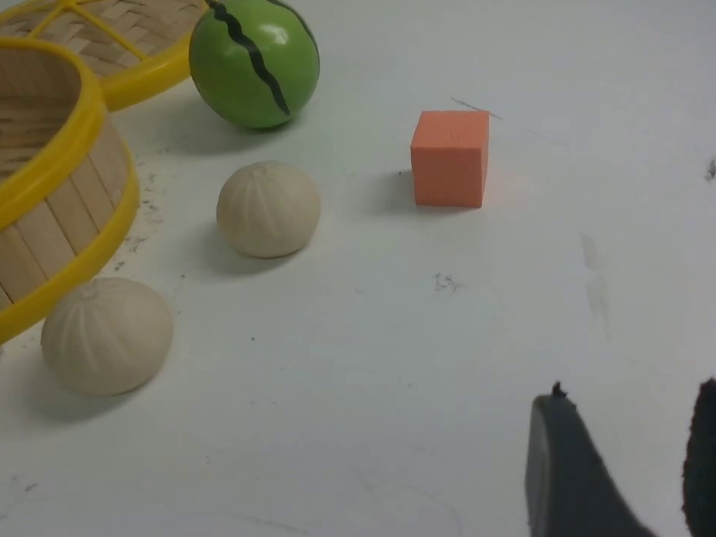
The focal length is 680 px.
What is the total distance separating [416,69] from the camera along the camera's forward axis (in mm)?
448

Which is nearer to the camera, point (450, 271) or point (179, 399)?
point (179, 399)

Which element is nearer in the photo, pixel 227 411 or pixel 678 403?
pixel 678 403

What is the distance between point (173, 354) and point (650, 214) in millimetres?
225

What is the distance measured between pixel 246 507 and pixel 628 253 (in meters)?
0.193

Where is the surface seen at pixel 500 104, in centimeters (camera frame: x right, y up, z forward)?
(8.4, 9.6, 40.3)

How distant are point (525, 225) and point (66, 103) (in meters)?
0.263

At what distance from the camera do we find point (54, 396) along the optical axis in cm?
29.0

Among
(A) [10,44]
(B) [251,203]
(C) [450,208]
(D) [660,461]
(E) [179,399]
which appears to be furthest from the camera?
(A) [10,44]

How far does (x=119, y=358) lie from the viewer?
26.8 centimetres

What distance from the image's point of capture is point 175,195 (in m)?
0.384

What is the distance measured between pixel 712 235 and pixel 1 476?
0.311 m

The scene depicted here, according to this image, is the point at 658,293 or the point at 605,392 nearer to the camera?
the point at 605,392

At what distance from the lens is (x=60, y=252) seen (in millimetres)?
326

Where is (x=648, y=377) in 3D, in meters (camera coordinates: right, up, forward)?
(0.108, -0.041, 0.256)

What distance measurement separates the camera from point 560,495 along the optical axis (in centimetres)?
8.5

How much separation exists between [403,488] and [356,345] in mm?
68

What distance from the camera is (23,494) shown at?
0.258m

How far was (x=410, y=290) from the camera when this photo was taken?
12.06 inches

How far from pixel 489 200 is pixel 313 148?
0.114 m

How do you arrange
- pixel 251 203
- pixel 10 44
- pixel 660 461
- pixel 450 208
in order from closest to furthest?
pixel 660 461, pixel 251 203, pixel 450 208, pixel 10 44

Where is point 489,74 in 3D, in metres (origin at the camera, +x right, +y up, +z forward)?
(0.082, 0.121, 0.430)

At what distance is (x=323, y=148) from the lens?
0.398m
